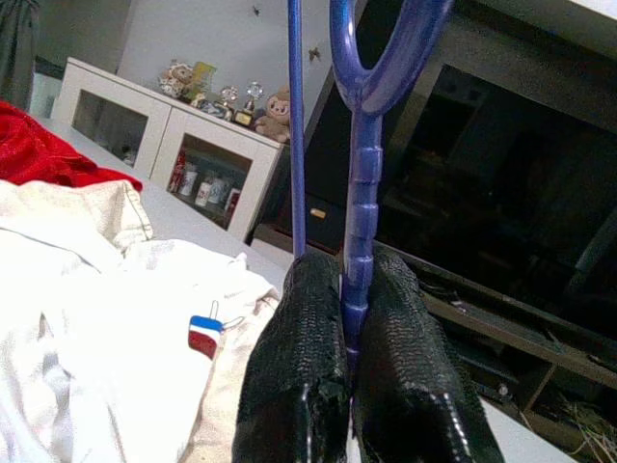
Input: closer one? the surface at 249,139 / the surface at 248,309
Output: the surface at 248,309
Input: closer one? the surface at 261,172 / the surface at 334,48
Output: the surface at 334,48
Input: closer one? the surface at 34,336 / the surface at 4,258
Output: the surface at 34,336
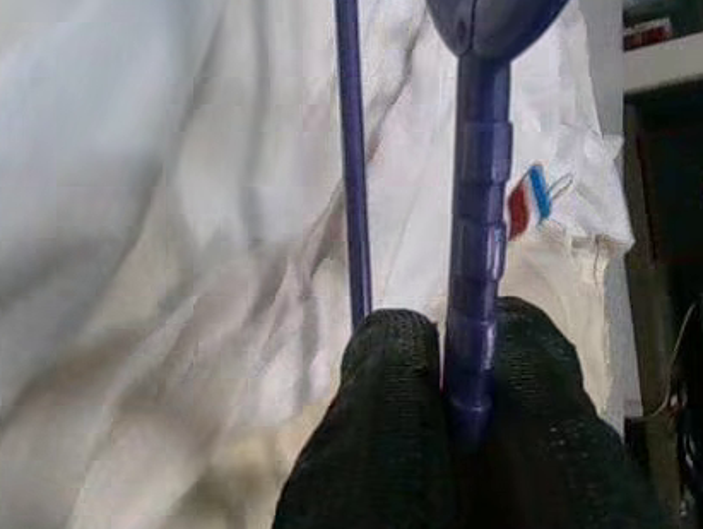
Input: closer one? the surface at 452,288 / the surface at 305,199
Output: the surface at 452,288
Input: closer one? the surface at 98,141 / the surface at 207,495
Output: the surface at 98,141
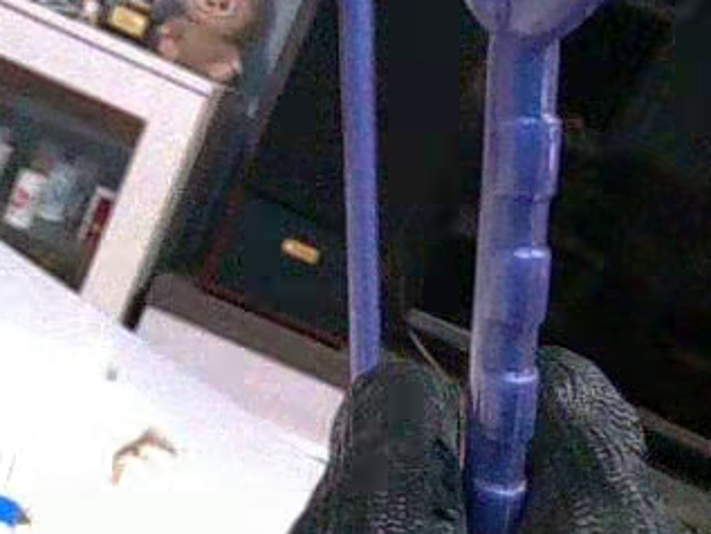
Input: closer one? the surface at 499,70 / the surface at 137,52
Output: the surface at 499,70
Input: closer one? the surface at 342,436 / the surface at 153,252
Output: the surface at 342,436
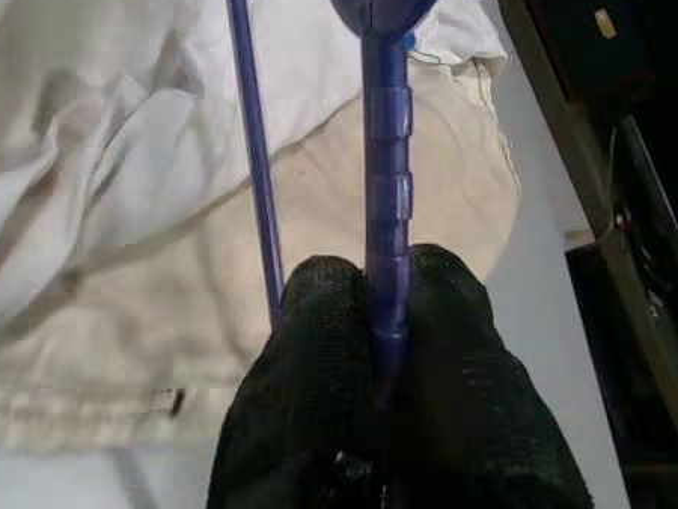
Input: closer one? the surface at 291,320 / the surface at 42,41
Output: the surface at 291,320
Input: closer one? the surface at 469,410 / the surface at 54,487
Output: the surface at 469,410
